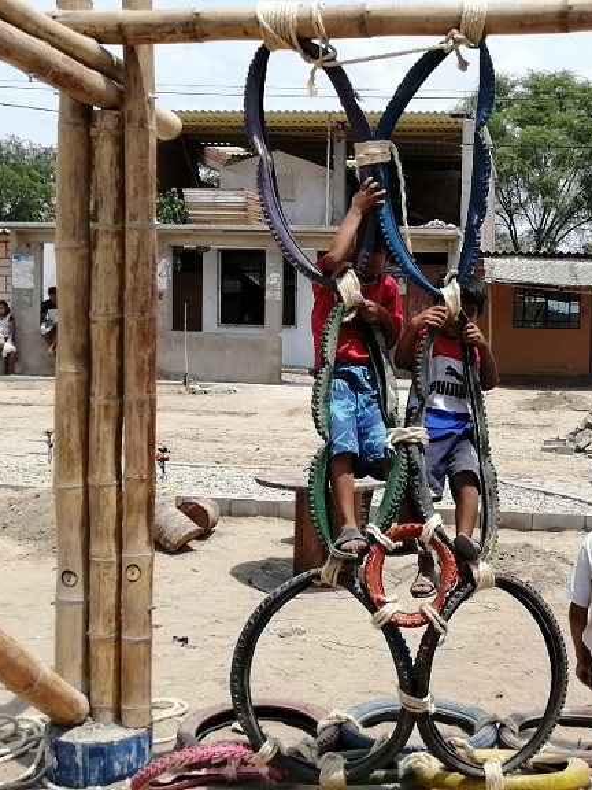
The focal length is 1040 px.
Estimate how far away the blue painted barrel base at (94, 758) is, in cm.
379.9
